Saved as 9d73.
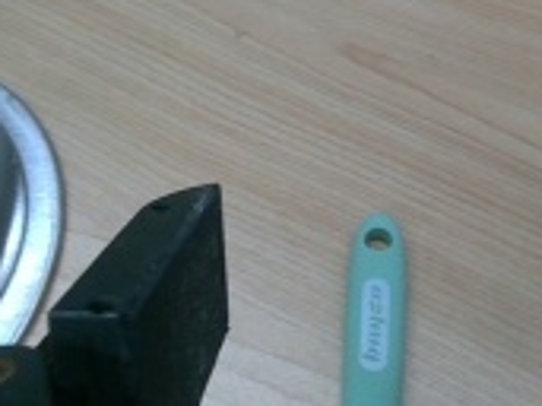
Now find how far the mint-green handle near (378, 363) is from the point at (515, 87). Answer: about 10.3 cm
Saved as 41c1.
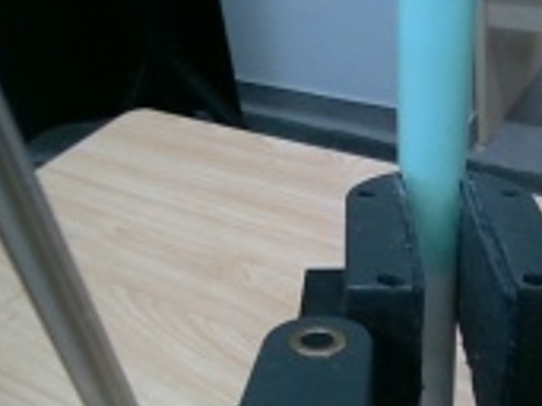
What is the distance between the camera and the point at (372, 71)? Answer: about 172.7 cm
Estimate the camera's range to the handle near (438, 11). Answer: about 8.6 cm
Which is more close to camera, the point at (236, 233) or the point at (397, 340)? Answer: the point at (397, 340)
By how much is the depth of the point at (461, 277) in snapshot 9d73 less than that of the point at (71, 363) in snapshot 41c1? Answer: 9.0 cm
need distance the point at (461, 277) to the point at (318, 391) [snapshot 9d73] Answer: about 4.8 cm
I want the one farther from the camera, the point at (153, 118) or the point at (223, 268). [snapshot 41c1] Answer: the point at (153, 118)
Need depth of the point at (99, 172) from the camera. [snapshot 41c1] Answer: about 72.6 cm
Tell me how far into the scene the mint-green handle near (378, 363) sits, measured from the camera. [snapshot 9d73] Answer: about 16.6 cm
